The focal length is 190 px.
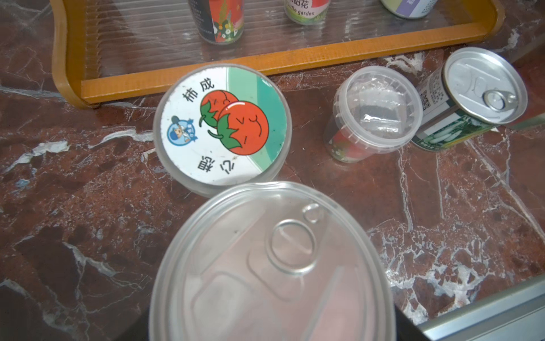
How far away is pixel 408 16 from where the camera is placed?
0.244 m

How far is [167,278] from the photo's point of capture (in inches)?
2.43

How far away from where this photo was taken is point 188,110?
0.378ft

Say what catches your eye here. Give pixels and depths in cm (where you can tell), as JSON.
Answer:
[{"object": "watermelon-label tin", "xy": [271, 265]}, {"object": "tomato-lid jar", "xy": [222, 124], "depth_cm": 11.5}]

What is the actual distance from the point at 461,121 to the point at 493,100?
33mm

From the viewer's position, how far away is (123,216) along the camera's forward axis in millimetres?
177

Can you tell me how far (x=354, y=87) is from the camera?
158 millimetres

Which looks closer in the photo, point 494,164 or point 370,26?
point 494,164

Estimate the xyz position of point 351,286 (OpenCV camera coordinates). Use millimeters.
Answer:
(27, 36, 63)

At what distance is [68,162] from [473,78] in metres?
0.391

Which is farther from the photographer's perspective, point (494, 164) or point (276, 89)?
point (494, 164)

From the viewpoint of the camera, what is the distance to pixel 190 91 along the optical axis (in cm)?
11.8

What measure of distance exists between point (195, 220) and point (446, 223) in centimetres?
24.8

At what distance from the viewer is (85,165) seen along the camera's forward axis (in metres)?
0.187

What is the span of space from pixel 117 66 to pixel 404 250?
0.358 meters

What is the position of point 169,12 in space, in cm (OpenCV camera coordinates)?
(-13.0, -18.6, 24.2)

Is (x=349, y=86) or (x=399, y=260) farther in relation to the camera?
(x=399, y=260)

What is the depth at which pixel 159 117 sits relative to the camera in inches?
4.45
